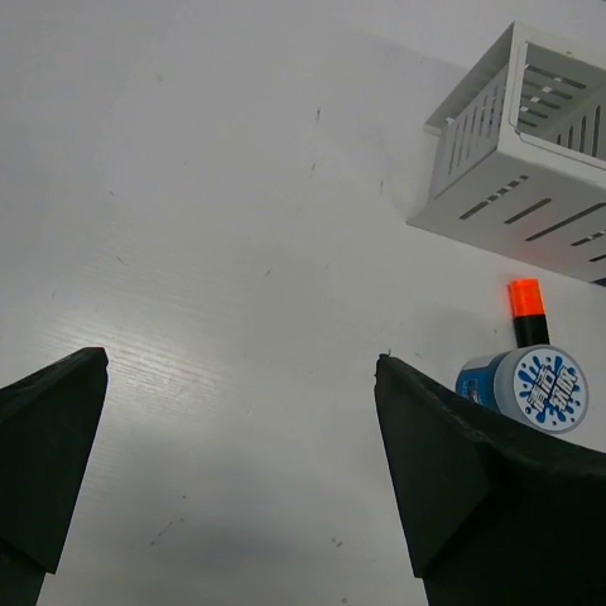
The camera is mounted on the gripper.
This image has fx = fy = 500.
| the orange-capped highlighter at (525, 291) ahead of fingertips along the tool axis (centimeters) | 20.2 |
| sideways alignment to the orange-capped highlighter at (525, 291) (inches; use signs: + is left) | -9.3 |
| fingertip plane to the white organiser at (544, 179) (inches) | 7.7 |
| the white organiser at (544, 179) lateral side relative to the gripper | right |
